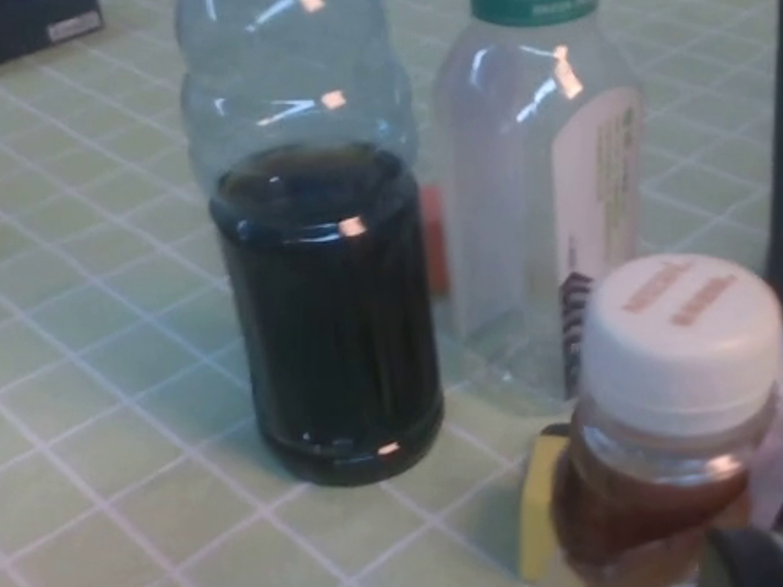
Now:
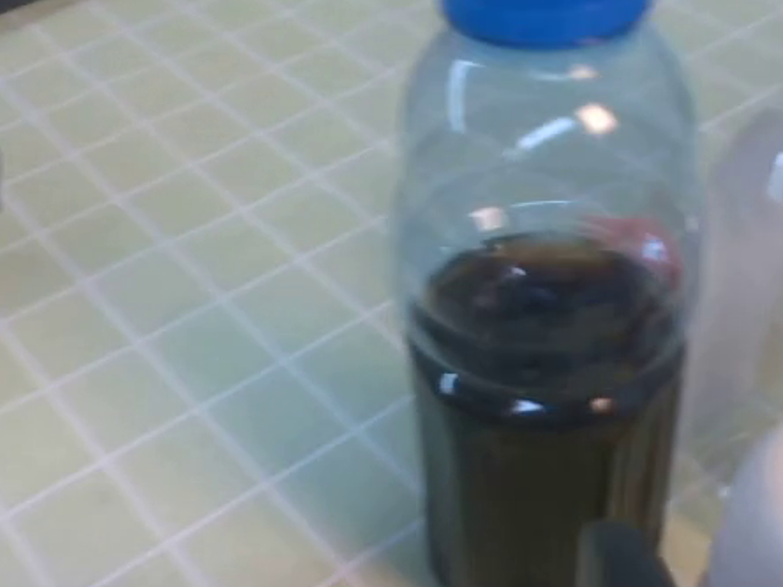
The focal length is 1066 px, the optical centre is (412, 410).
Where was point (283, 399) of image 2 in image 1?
[144, 342]
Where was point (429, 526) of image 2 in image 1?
[252, 391]
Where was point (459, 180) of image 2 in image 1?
[221, 54]
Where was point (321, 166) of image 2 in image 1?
[184, 184]
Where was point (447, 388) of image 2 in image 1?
[242, 234]
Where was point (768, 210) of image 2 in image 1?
[470, 97]
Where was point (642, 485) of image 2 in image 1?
[405, 321]
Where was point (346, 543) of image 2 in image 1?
[194, 434]
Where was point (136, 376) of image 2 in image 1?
[19, 337]
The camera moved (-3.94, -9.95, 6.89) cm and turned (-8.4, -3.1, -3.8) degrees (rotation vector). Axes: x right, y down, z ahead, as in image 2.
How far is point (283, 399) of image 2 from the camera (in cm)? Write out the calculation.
In image 1: (144, 342)
Lens distortion: small
With the camera's turn undone = (144, 342) rotated by (8.4, 3.1, 3.8) degrees = (210, 168)
Shift in y = 168 - 399 = -231 px
Pixels from centre = 168 - 410 = -242 px
Depth = (focal length · move down - pixels from centre · move ahead) / shift = (1066 · (-9.95) - (-242) · 6.89) / (-231) = (-10606.7 - (-1667.38)) / (-231) = -8939.32 / (-231) = 38.7 cm
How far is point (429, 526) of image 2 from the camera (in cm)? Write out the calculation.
In image 1: (252, 391)
Lens distortion: small
With the camera's turn undone = (252, 391) rotated by (8.4, 3.1, 3.8) degrees = (316, 225)
Shift in y = 225 - 526 = -301 px
Pixels from centre = 225 - 410 = -185 px
Depth = (focal length · move down - pixels from centre · move ahead) / shift = (1066 · (-9.95) - (-185) · 6.89) / (-301) = (-10606.7 - (-1274.65)) / (-301) = -9332.05 / (-301) = 31.0 cm
